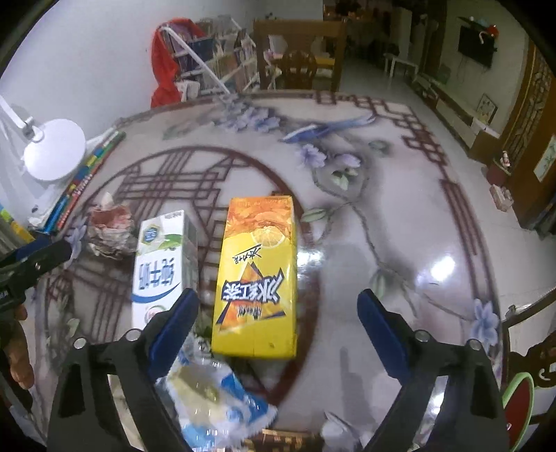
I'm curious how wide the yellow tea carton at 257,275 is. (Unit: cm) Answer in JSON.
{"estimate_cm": 5.8}
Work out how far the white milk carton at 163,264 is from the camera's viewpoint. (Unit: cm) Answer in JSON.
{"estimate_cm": 15.8}
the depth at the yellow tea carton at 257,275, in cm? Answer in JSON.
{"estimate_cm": 15.0}
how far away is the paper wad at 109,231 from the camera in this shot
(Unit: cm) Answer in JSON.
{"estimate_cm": 17.5}
